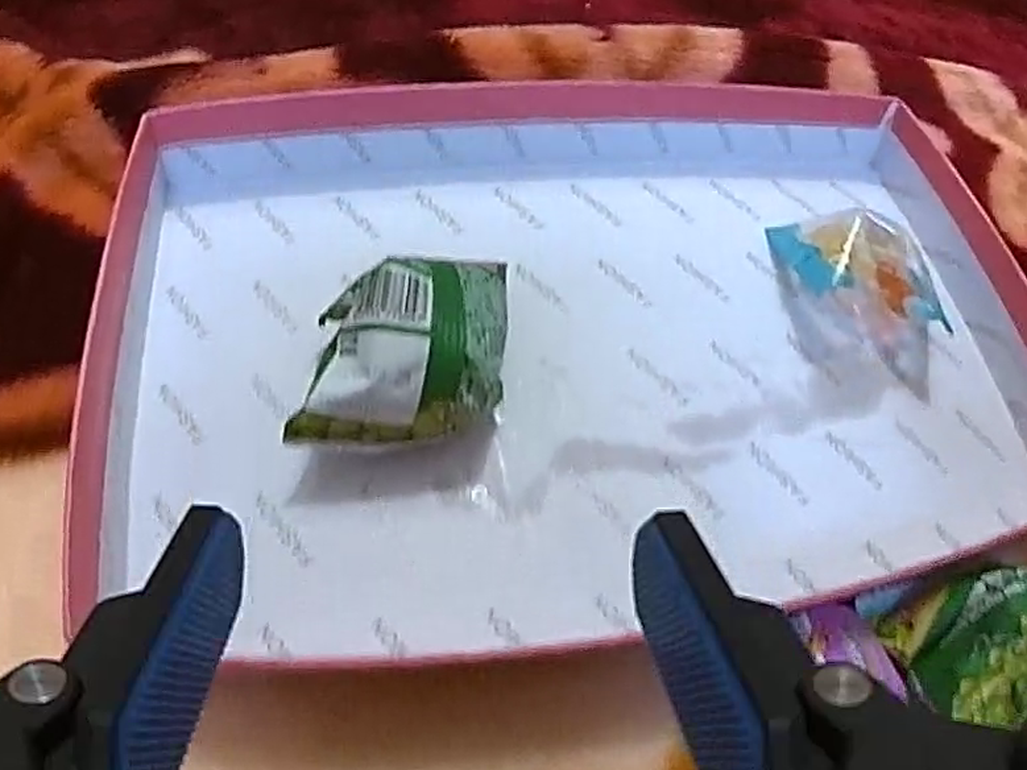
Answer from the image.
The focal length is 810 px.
With respect to the pink-rimmed box lid, the green pea packet at (1001, 649) is positioned to the right in the frame.
Horizontal move in the image needed to bring the pink-rimmed box lid to the green snack packet at (408, 372): right.
Sliding the green pea packet at (1001, 649) over to the pink-rimmed box lid would move it in the image in this vertical direction: up.
The answer for where the green pea packet at (1001, 649) is vertically in the image relative to the green snack packet at (408, 372) is down.
